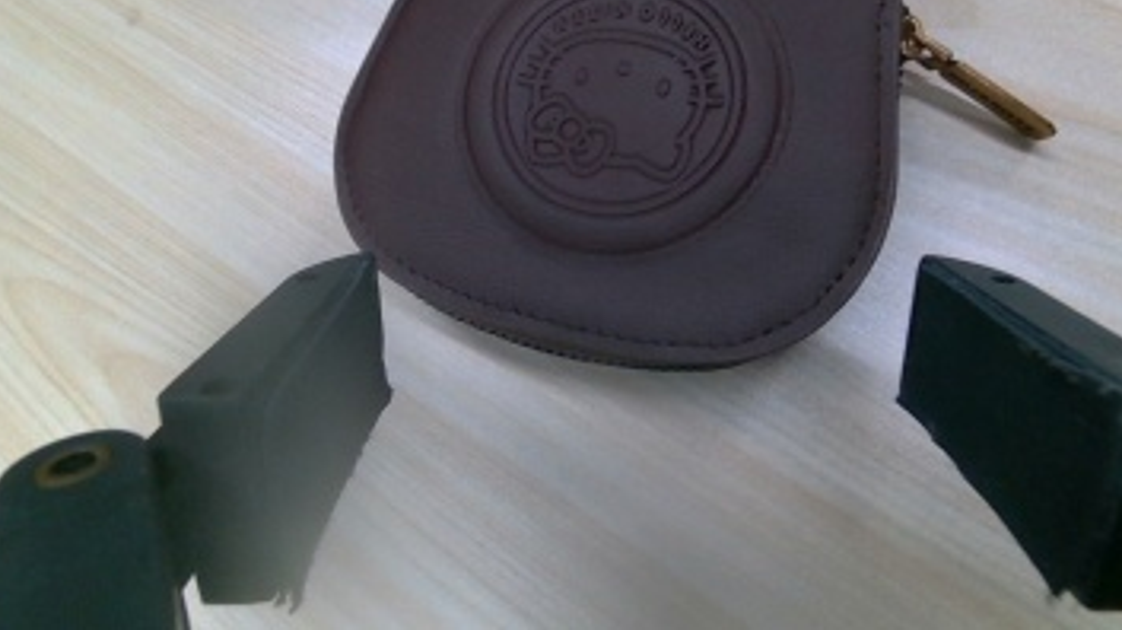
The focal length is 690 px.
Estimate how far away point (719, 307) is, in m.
0.120
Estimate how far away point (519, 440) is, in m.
0.149
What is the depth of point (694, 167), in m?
0.126
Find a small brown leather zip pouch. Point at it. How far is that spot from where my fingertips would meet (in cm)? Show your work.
Where the fingertips would meet: at (635, 288), depth ≈ 11.2 cm
Small brown leather zip pouch: at (618, 151), depth ≈ 13.0 cm
Ahead = object depth - fingertip depth = 13.0 - 11.2 = 1.8 cm
Right of the fingertips ≈ -0.2 cm
Down from the fingertips ≈ -2.5 cm
Straight-line distance = √(ahead² + right² + down²) = √(1.8² + (-0.2)² + (-2.5)²) = 3.1 cm
